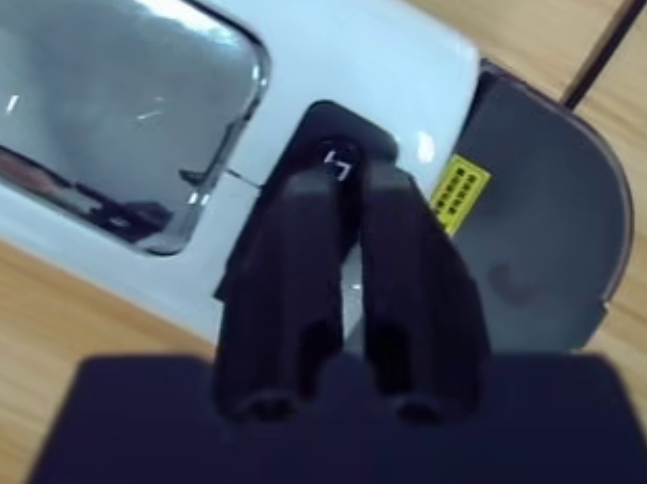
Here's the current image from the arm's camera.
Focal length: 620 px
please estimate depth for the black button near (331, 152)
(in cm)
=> 12.1 cm
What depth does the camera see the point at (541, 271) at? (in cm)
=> 18.0 cm
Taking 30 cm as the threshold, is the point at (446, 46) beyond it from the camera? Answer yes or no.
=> no
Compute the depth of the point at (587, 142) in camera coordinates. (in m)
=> 0.172 m
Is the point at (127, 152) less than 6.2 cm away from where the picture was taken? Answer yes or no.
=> no
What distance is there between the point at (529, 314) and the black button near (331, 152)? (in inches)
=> 3.7 in
